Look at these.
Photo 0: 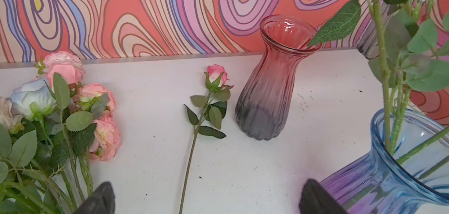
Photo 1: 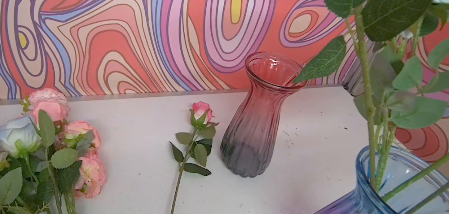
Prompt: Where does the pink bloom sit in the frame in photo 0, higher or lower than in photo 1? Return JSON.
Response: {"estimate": "higher"}

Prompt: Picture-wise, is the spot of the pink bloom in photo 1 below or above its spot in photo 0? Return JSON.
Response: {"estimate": "below"}

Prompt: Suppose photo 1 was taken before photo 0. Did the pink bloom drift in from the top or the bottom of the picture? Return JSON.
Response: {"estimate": "the bottom"}

